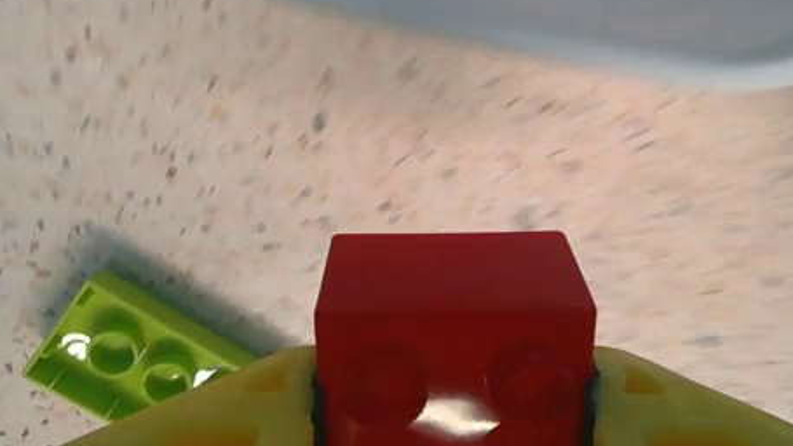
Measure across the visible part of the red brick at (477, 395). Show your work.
Actual size: about 3.0 cm
Opposite edges: (321, 395), (586, 395)
Size in pixels = 586 - 321 = 265 px
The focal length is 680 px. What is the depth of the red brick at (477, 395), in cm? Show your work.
Distance = focal length * actual size / size in pixels = 680 * 3.0 / 265 = 7.7 cm
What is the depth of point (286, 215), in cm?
18.5
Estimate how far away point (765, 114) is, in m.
0.196
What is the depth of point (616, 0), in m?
0.183
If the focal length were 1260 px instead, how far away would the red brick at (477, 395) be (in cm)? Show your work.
Distance = focal length * actual size / size in pixels = 1260 * 3.0 / 265 = 14.3 cm
